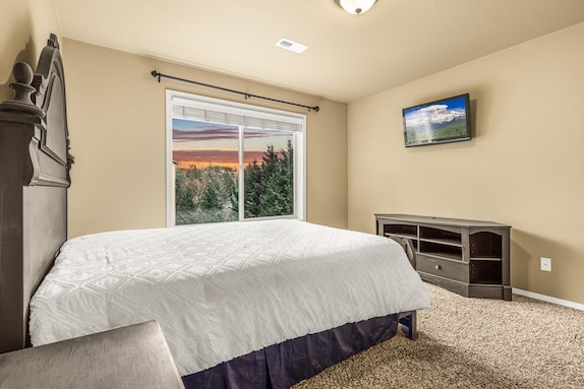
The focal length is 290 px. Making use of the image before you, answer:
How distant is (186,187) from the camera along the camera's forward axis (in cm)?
357

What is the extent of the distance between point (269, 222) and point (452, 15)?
2.38 meters

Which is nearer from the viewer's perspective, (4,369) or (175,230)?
(4,369)

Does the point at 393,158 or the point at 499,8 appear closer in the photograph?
the point at 499,8

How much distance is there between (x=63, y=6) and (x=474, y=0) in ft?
10.5

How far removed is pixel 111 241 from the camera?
1.92 meters

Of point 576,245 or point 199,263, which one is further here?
point 576,245

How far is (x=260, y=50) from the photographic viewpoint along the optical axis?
3.01m

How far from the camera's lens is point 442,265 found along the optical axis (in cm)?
312

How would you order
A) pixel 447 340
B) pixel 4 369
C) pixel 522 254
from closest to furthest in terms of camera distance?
pixel 4 369 → pixel 447 340 → pixel 522 254

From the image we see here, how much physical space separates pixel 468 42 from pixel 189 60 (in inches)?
114

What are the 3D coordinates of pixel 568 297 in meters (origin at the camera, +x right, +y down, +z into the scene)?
(2.55, 0.95, 2.65)

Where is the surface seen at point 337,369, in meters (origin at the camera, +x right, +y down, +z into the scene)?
(0.26, 1.02, 1.66)

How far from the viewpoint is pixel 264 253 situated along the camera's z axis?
154 centimetres

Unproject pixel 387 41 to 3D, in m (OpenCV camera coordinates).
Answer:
(0.93, -1.50, 2.85)

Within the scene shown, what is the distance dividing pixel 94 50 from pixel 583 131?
464 centimetres

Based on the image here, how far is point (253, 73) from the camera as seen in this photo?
11.8ft

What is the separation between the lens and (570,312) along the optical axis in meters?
2.50

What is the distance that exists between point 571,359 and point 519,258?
138cm

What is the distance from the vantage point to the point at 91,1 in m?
2.24

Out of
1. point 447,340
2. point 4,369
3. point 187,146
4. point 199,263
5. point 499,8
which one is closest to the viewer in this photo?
point 4,369

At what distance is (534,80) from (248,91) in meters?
3.12

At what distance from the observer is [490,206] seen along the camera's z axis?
3173 mm
